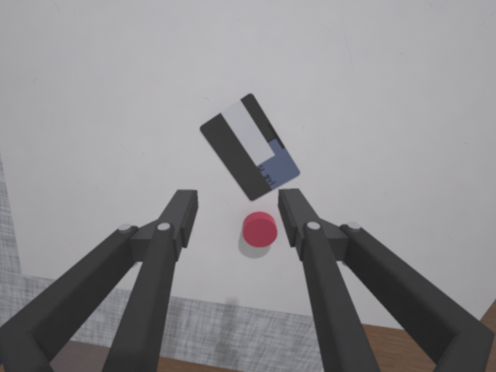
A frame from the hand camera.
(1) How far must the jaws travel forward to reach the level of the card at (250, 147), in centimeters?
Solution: Looks like 8.9cm.
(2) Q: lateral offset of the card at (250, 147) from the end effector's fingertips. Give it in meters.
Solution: It's 0.012m to the right.
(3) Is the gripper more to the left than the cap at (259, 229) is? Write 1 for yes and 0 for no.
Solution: 1
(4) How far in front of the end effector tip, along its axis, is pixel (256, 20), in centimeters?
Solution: Something like 8.9cm.
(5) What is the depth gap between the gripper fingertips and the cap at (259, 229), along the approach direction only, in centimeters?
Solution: I'd say 7.8cm.
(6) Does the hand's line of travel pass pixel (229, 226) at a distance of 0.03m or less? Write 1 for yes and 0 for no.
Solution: 0
